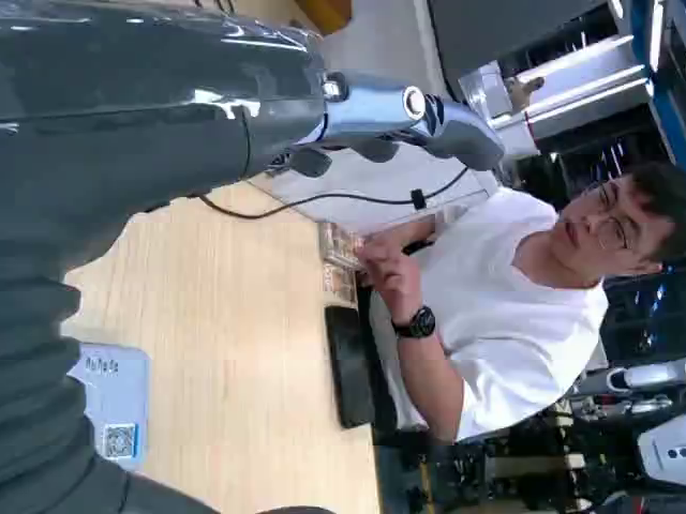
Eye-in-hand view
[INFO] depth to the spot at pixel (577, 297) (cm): 70.1
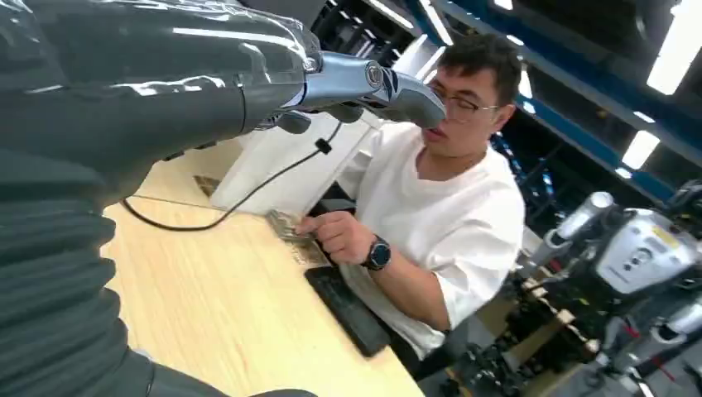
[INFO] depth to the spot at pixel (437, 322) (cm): 61.6
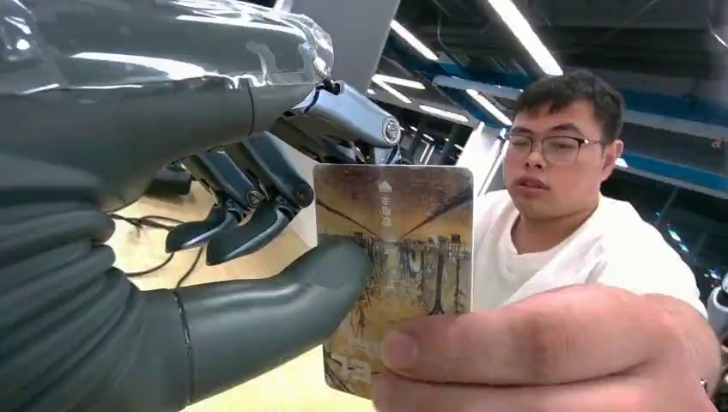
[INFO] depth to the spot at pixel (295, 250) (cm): 77.8
